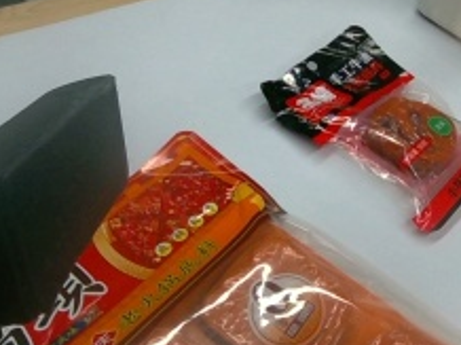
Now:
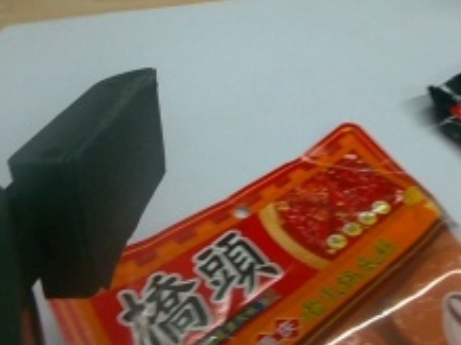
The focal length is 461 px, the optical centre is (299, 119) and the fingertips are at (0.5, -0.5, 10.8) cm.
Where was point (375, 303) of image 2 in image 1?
[188, 302]
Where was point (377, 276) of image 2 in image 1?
[194, 276]
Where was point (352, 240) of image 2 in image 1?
[177, 245]
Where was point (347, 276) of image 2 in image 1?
[168, 280]
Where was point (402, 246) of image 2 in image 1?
[222, 244]
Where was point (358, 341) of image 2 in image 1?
[167, 341]
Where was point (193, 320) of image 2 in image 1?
out of view
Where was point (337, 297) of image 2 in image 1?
[154, 303]
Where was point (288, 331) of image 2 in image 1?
[104, 343]
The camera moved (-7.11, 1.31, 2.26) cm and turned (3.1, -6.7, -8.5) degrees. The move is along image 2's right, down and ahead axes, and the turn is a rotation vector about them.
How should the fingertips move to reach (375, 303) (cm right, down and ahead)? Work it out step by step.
In image 1: (188, 302)
Lens distortion: small
Corrected for the turn = (188, 302) rotated by (-3.1, 6.7, 8.5) degrees = (214, 312)
Parallax in x = 214 - 375 = -161 px
Pixels from centre = 214 - 299 = -85 px
Depth = (focal length * move right - pixels from centre * move ahead) / parallax = (461 * (-7.11) - (-85) * 2.26) / (-161) = (-3277.71 - (-192.1)) / (-161) = -3085.61 / (-161) = 19.2 cm
Right of the camera = (x - centre x) * depth / focal length = (375 - 299) * 19.2 / 461 = 3.2 cm
Down from the camera = (y - centre y) * depth / focal length = (303 - 119) * 19.2 / 461 = 7.7 cm
From the fingertips = (right, down, depth) - fingertips = (3.2, 7.7, 19.2) - (0.5, -0.5, 10.8) = (2.7, 8.2, 8.4) cm
Between the fingers? no
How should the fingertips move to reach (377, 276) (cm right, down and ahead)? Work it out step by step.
In image 1: (194, 276)
Lens distortion: small
Corrected for the turn = (194, 276) rotated by (-3.1, 6.7, 8.5) degrees = (224, 287)
Parallax in x = 224 - 377 = -153 px
Pixels from centre = 224 - 299 = -75 px
Depth = (focal length * move right - pixels from centre * move ahead) / parallax = (461 * (-7.11) - (-75) * 2.26) / (-153) = (-3277.71 - (-169.5)) / (-153) = -3108.21 / (-153) = 20.3 cm
Right of the camera = (x - centre x) * depth / focal length = (377 - 299) * 20.3 / 461 = 3.4 cm
Down from the camera = (y - centre y) * depth / focal length = (276 - 119) * 20.3 / 461 = 6.9 cm
From the fingertips = (right, down, depth) - fingertips = (3.4, 6.9, 20.3) - (0.5, -0.5, 10.8) = (2.9, 7.4, 9.5) cm
Between the fingers? no
